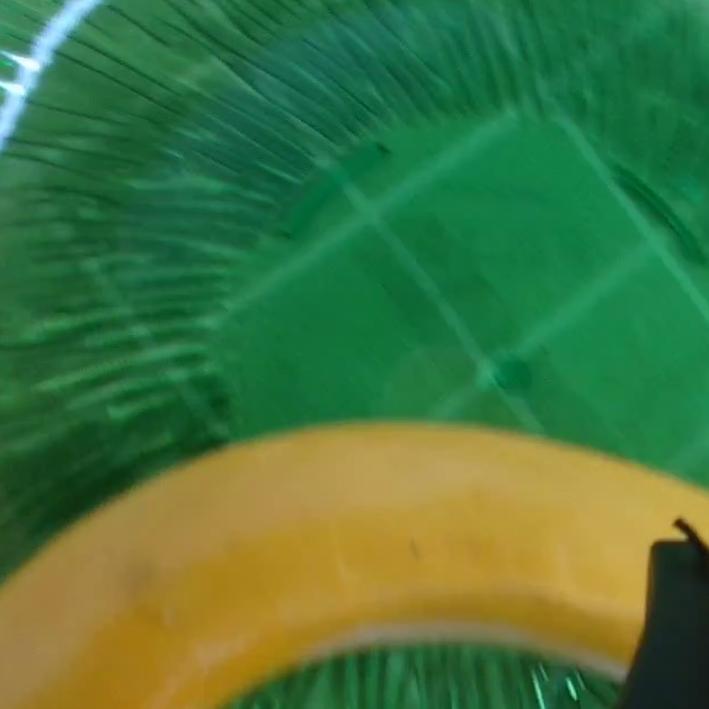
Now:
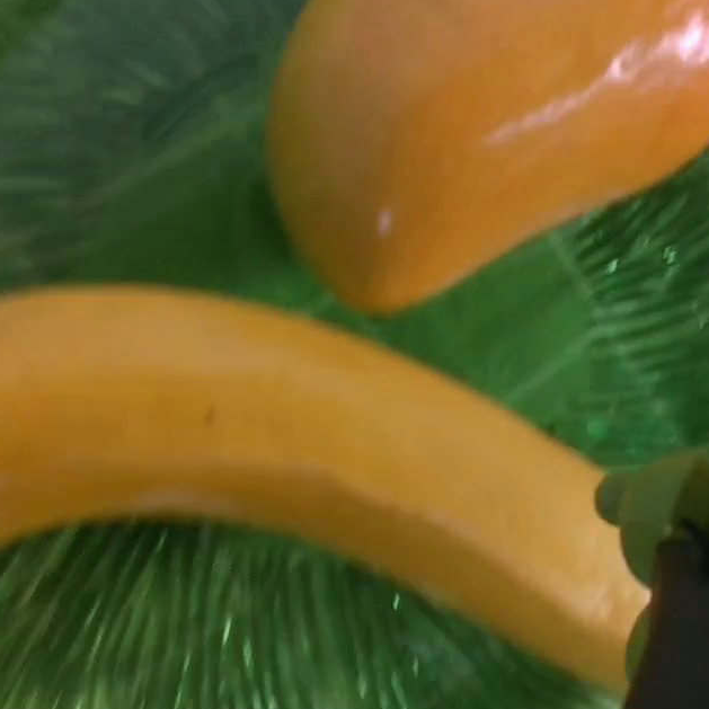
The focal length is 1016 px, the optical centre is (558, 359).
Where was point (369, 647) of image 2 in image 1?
out of view
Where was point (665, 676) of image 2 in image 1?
on the gripper
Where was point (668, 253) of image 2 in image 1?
out of view
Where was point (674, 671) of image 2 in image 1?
on the gripper
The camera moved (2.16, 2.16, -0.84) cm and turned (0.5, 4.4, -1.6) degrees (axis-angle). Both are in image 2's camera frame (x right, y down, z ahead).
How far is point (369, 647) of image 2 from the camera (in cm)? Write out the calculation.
Match in image 1: out of view, so can't triangulate
Estimated depth: about 23.8 cm
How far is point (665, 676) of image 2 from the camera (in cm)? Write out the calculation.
Match in image 1: it moves with the camera, so can't triangulate
Estimated depth: about 8.5 cm
